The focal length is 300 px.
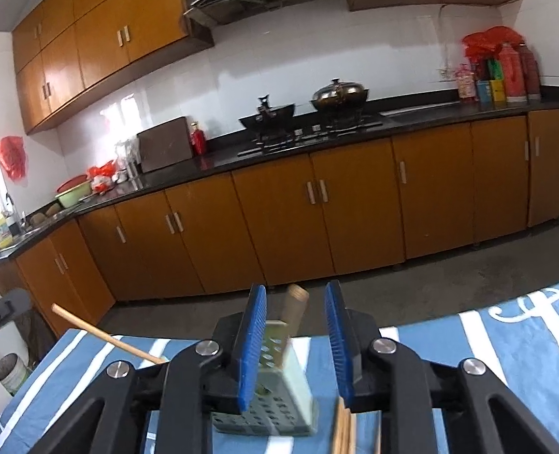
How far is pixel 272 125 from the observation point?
1.49m

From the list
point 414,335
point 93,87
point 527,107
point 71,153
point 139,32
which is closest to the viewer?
point 414,335

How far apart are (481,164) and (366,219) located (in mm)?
669

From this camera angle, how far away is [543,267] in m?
1.09

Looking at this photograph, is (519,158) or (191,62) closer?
(519,158)

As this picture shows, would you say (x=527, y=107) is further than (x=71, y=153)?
No

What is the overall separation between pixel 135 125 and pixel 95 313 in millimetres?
1367

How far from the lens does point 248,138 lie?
74.65 inches

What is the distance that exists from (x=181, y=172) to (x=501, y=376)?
1.61m

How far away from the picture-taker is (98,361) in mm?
483

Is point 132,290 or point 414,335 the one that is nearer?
point 414,335

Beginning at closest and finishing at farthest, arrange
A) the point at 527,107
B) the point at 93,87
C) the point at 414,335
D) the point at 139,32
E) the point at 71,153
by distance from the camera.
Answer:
the point at 414,335
the point at 527,107
the point at 139,32
the point at 93,87
the point at 71,153

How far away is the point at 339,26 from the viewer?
5.021 feet

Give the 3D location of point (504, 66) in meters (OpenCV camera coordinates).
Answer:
(1.285, -0.920, 1.163)

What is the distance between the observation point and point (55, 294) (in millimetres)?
1352

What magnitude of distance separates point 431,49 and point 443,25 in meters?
0.21

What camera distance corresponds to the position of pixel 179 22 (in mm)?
1290

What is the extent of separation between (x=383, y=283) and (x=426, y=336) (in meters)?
1.17

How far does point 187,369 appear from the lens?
2.97 inches

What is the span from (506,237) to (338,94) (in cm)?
131.0

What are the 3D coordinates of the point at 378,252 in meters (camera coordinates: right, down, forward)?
(0.511, 0.135, 1.492)

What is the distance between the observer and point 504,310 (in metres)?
0.35

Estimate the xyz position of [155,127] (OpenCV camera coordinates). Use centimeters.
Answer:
(-87.9, -69.0, 189.0)
